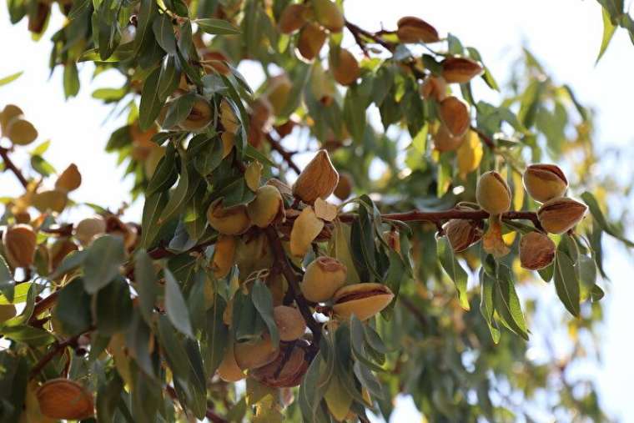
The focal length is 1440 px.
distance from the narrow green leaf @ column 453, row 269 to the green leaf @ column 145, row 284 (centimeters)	27.3
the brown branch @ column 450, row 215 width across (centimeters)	0.6
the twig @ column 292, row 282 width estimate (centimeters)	0.7
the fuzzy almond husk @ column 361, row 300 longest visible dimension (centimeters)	4.0
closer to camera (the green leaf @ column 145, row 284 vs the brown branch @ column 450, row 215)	green leaf
